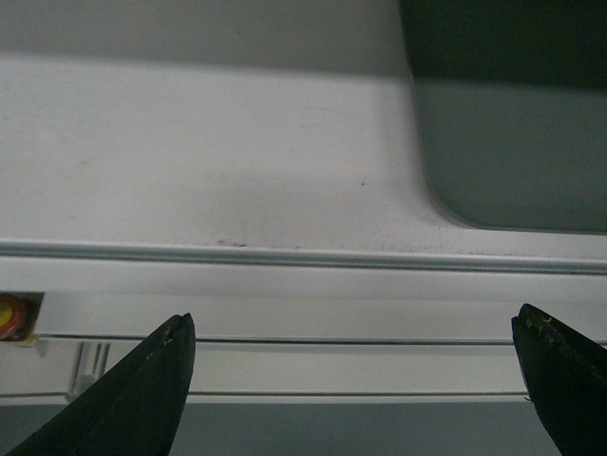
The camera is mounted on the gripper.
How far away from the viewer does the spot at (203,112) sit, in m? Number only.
0.248
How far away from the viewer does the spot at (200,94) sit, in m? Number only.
0.254
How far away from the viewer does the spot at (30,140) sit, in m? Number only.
0.232
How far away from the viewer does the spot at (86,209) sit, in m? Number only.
0.215
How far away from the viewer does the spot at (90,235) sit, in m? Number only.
0.209
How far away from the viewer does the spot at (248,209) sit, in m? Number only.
0.221
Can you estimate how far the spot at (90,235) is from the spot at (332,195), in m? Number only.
0.130
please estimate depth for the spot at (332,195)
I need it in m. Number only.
0.228
